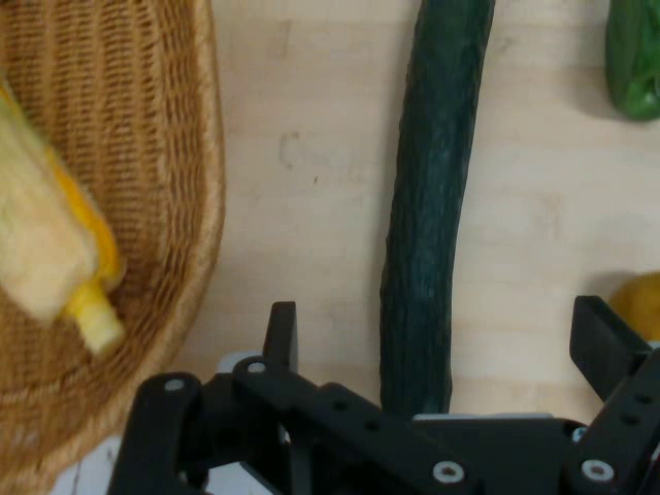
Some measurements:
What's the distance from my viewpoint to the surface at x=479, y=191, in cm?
Around 32.9 cm
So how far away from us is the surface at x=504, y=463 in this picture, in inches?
Around 4.1 in
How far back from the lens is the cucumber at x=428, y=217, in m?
Around 0.298 m
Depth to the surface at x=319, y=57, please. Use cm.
Around 35.4 cm
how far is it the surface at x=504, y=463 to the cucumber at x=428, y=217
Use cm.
Around 20.0 cm
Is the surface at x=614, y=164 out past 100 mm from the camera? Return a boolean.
True
